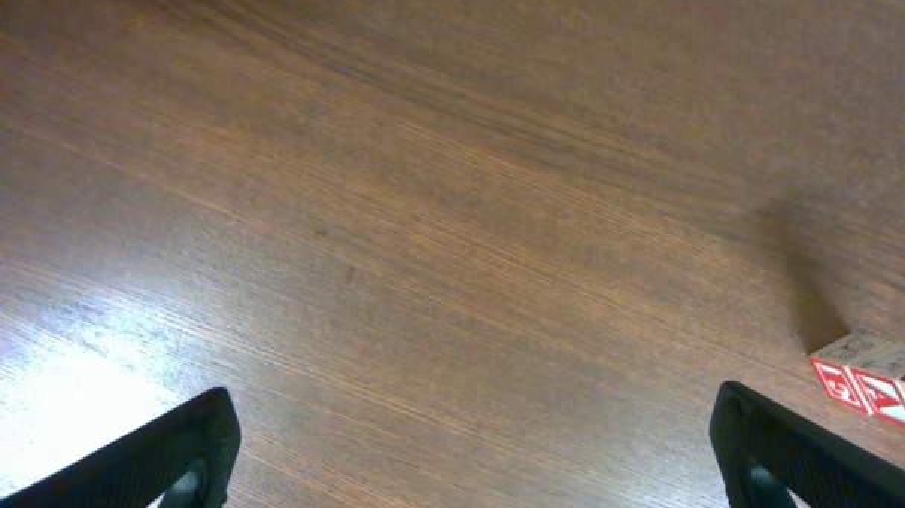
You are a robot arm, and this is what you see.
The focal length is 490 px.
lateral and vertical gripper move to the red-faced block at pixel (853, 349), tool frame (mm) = 214 right; 103 down
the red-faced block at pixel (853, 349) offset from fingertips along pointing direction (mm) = 147
